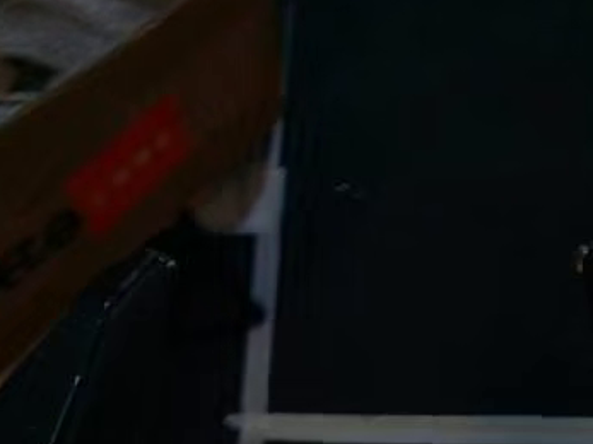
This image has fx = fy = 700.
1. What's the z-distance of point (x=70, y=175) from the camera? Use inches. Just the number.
16.3
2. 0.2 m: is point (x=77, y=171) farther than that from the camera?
Yep
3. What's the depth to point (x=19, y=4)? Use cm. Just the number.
46.3
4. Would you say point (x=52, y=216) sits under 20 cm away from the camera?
Nope
